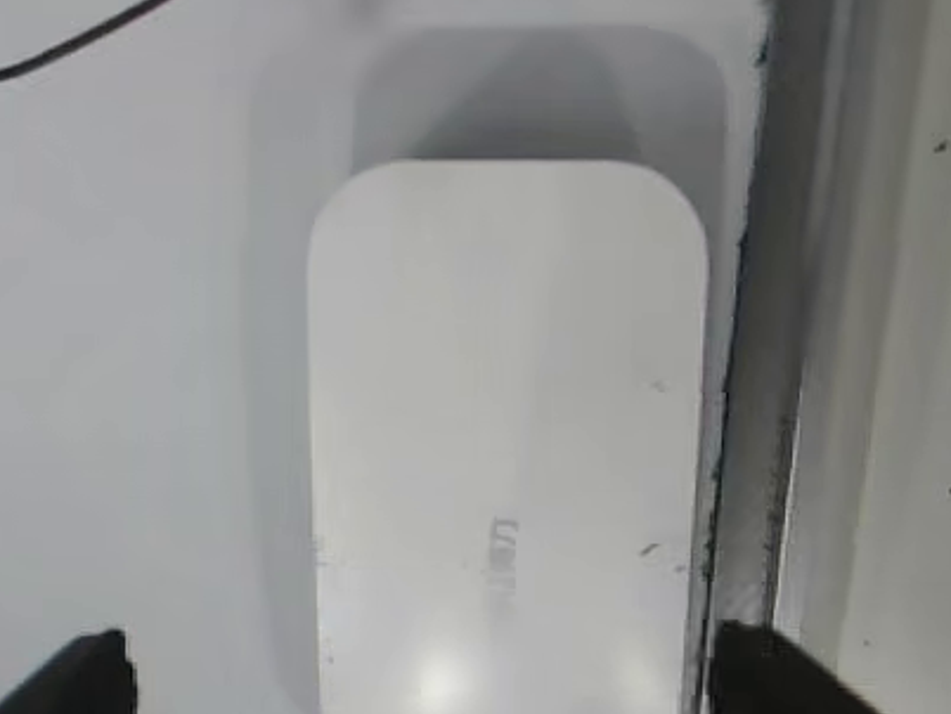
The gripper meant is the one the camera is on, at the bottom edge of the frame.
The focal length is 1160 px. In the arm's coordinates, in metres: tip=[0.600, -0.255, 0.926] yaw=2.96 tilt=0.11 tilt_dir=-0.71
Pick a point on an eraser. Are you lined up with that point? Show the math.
Eraser: pixel (509, 518)
Spot straight below the gripper: (450, 459)
Gap right in the image: about 0.010 m
Gap up in the image: about -0.010 m
Image right, in the arm's axes = (cos(yaw), sin(yaw)) = (cos(2.96), sin(2.96)) = (-0.984, 0.181)
Image up, in the arm's axes = (-sin(yaw), cos(yaw)) = (-0.181, -0.984)
Move = gap right * image right + gap up * image up = 0.010 * (-0.984, 0.181) + (-0.010) * (-0.181, -0.984) = (-0.008, 0.012) m
Goal = tip + move = (0.600, -0.255) + (-0.008, 0.012) = (0.592, -0.243) m
Distance to move = sqrt((-0.008)^2 + 0.012^2) = 0.014 m
Lined up (within 0.02 m)? 0.014 < 0.02, so yes
